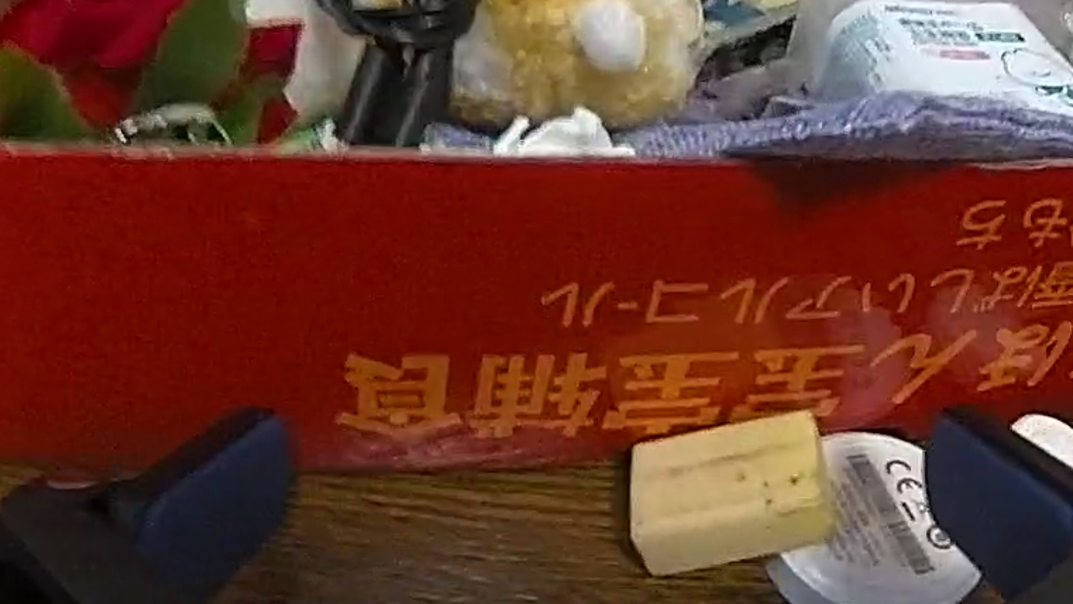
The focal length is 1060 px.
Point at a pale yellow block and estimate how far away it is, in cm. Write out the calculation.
Position in the image: (724, 493)
Edge pixels: (629, 513), (824, 475)
Apparent span = √((824 − 629)² + (513 − 475)²) = 199 px
Real span ≈ 3.2 cm
Distance = focal length × real span / apparent span = 1060 × 3.2 / 199 = 17.0 cm
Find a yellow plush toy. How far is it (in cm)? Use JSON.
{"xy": [590, 16], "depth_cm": 18.9}
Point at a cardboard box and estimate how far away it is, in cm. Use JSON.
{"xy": [19, 302], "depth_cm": 14.1}
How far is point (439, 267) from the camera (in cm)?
14.6
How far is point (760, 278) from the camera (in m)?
0.158
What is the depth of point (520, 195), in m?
0.140
